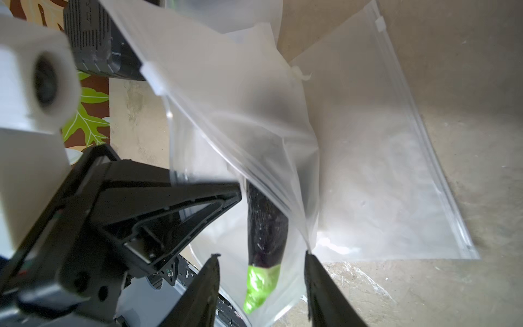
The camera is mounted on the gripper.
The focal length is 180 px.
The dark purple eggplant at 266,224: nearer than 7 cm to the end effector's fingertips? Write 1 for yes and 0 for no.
1
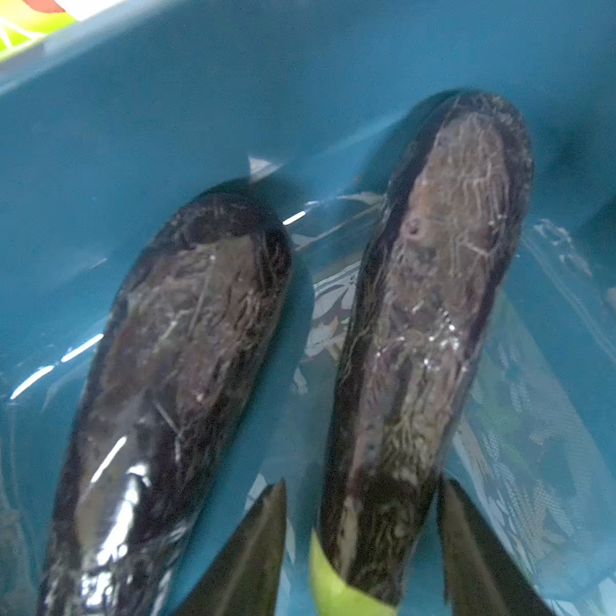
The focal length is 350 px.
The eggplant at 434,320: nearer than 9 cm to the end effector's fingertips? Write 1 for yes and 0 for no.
1
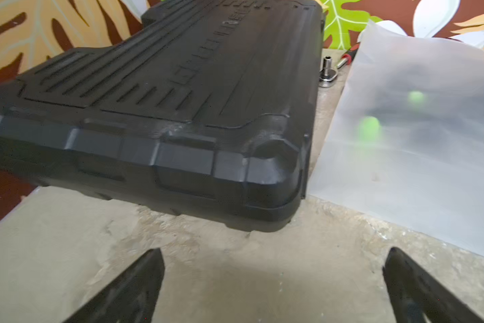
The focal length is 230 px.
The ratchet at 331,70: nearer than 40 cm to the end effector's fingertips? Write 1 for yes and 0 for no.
1
